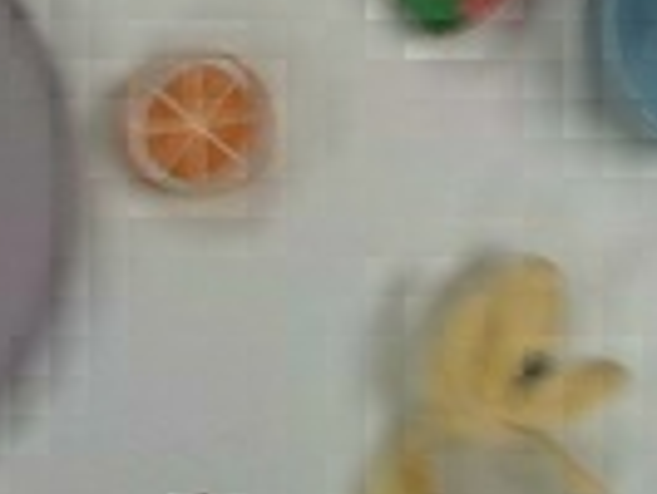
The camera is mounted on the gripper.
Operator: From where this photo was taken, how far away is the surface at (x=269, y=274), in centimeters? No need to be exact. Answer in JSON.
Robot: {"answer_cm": 59}
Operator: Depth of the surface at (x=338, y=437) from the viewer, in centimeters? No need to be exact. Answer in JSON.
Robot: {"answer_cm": 58}
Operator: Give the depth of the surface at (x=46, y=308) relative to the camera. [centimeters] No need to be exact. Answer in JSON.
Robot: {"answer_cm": 58}
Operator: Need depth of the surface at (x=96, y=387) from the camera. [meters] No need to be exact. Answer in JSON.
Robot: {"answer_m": 0.58}
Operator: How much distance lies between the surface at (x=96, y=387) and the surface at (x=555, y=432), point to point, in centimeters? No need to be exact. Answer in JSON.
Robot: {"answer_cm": 18}
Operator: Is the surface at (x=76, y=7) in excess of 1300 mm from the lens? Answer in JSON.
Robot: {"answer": false}
